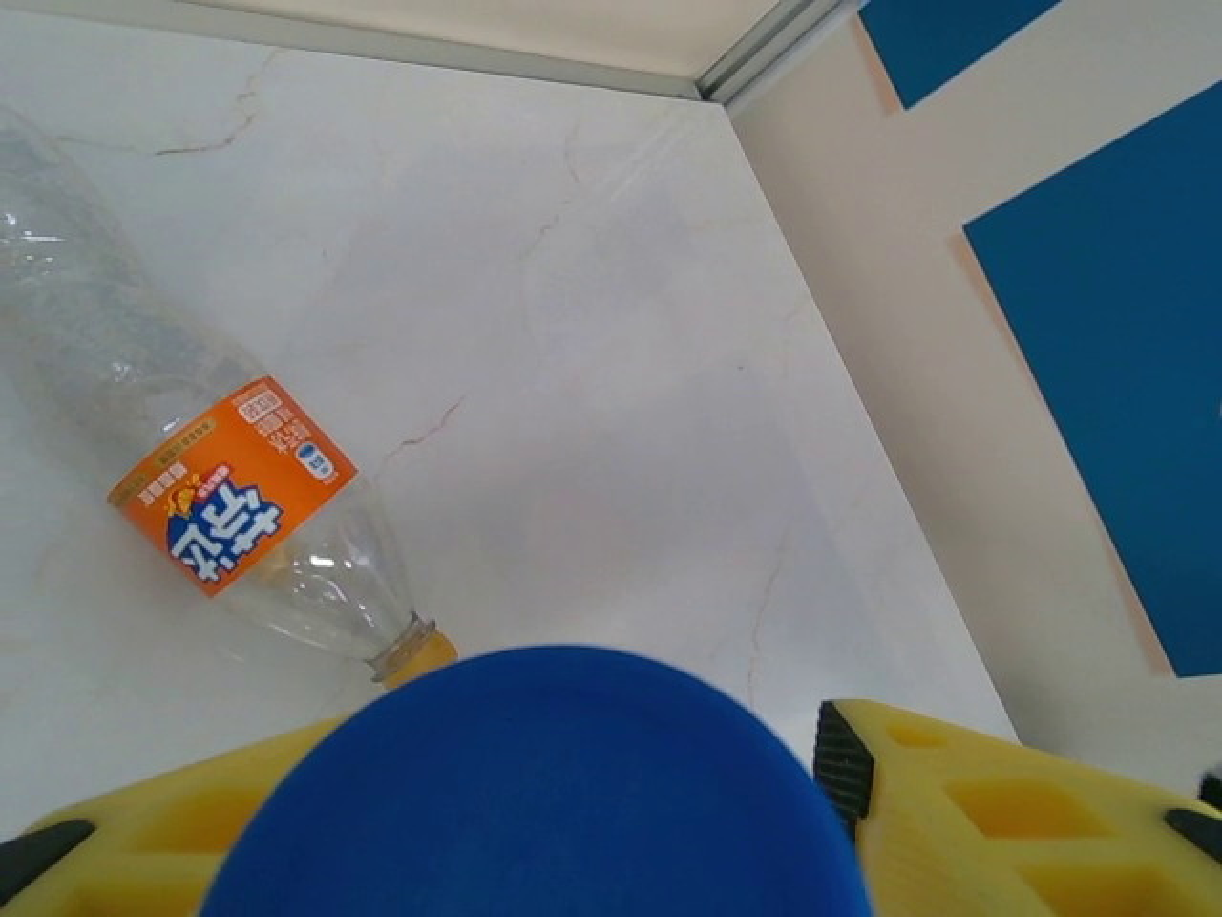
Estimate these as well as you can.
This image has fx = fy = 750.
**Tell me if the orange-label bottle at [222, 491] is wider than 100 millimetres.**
No

